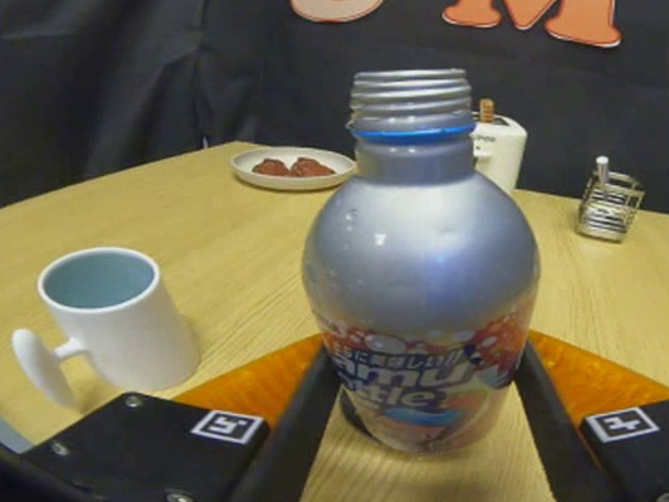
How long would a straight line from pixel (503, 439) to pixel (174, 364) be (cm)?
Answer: 20.2 cm.
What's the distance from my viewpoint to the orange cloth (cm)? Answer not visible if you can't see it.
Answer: not visible
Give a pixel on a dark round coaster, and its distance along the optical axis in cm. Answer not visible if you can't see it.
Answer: not visible
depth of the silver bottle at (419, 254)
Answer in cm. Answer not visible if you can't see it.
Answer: 9.0 cm.
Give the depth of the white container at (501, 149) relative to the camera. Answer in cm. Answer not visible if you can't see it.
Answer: 48.4 cm.
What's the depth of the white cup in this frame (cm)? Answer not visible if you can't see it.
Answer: 18.0 cm.
